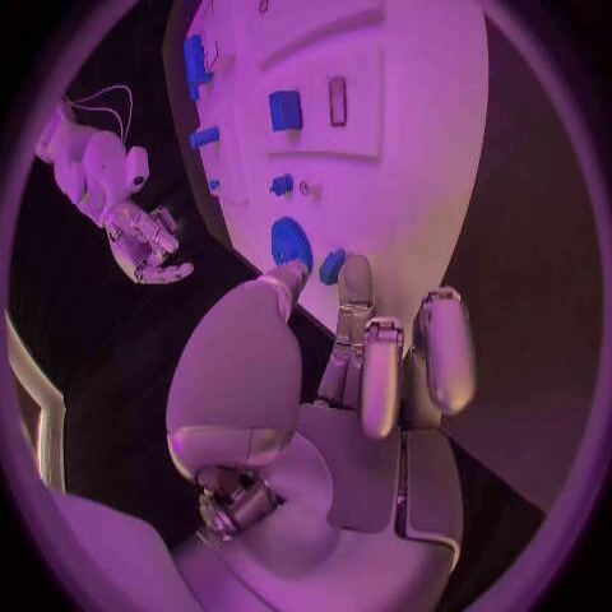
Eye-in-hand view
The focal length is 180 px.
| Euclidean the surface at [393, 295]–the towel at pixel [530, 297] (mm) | not in view |
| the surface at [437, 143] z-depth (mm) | 70 |
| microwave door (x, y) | no microwave door in this image |
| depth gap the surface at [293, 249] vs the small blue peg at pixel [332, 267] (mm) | 48 |
